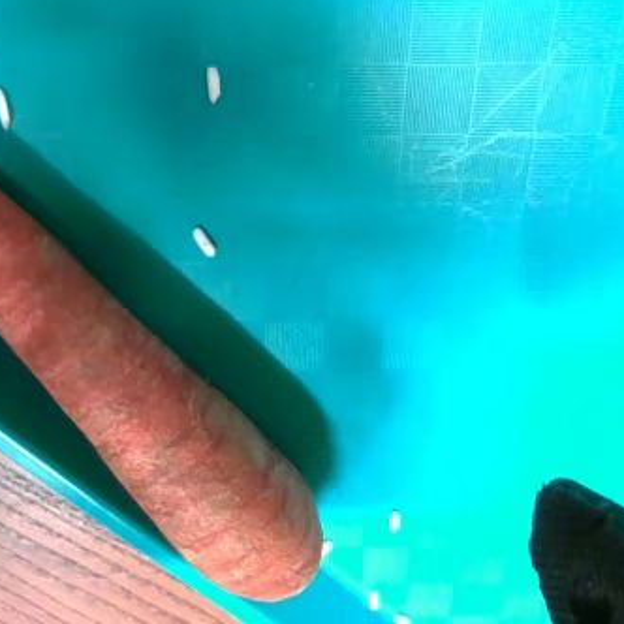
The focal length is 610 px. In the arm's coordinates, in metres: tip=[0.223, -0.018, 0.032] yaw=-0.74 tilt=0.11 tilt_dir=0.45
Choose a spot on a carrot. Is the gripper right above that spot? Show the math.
Carrot: pixel (218, 489)
Where the gripper would land: (233, 407)
Gap right in the image ≈ -0.003 m
Gap up in the image ≈ -0.013 m
Image right, in the arm's axes = (cos(yaw), sin(yaw)) = (cos(-0.74), sin(-0.74)) = (0.738, -0.674)
Image up, in the arm's axes = (-sin(yaw), cos(yaw)) = (0.674, 0.738)
Move = gap right × image right + gap up × image up = -0.003 × (0.738, -0.674) + (-0.013) × (0.674, 0.738) = (-0.011, -0.008) m
New position = tip + move = (0.223, -0.018) + (-0.011, -0.008) = (0.212, -0.026) m
Distance to move = √((-0.011)² + (-0.008)²) = 0.014 m
Lined up (within 0.02 m)? 0.014 < 0.02, so yes
